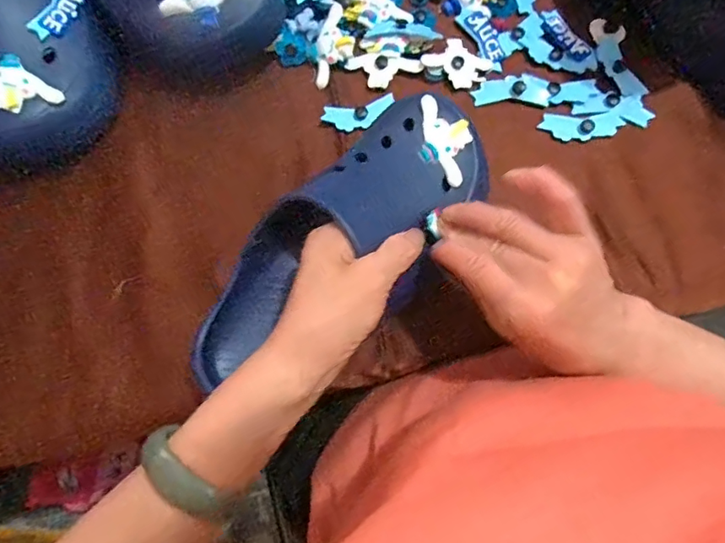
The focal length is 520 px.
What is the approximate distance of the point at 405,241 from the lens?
0.307 meters

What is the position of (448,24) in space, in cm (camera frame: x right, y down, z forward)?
(7.4, -21.2, 44.2)

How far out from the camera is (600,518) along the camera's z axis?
0.195 meters

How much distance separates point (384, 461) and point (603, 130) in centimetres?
30.4

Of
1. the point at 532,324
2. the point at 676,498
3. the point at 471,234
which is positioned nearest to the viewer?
the point at 676,498

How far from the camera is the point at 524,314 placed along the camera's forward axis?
0.272m

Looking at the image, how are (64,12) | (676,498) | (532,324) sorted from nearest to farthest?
(676,498), (532,324), (64,12)

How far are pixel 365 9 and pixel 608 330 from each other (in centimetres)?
31.9

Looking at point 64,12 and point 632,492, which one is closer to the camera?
point 632,492

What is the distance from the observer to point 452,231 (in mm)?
323

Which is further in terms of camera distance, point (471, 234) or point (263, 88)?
point (263, 88)

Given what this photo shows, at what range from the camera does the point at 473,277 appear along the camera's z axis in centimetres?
28.7

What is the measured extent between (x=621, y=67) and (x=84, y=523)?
1.604ft

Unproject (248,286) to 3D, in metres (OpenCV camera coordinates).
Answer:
(-0.077, 0.010, 0.348)

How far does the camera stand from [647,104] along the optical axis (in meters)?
0.415

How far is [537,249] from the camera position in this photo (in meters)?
0.283

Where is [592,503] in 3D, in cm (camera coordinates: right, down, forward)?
(9.0, 9.1, 20.1)

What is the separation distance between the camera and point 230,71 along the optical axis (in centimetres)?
42.9

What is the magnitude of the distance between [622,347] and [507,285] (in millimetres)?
76

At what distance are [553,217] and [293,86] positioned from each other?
0.255 metres

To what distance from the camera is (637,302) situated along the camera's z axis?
0.307 m

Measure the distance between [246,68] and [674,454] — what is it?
0.400m

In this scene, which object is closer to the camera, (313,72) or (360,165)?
(360,165)
